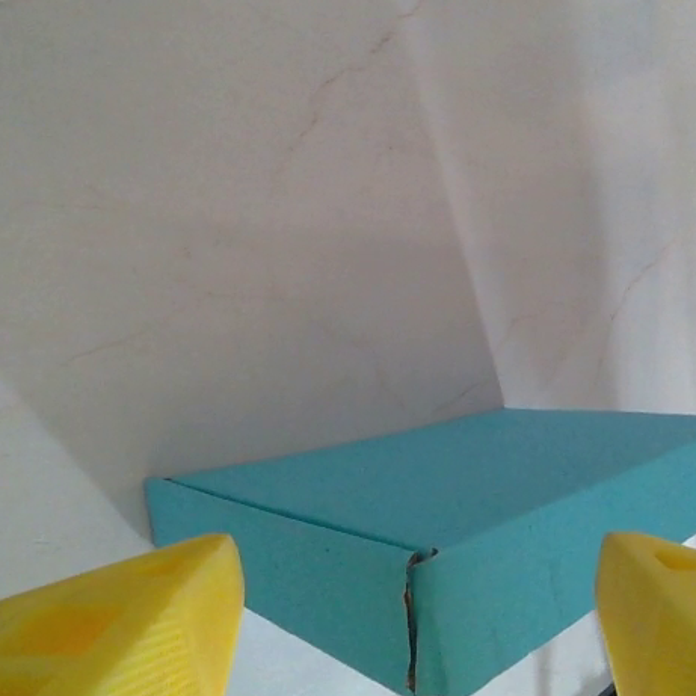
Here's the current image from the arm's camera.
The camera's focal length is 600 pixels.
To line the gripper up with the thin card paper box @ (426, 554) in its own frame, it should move 2 mm right and 21 mm down.
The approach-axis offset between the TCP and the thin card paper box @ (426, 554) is 23 mm.
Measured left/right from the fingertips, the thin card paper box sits 2 mm right.
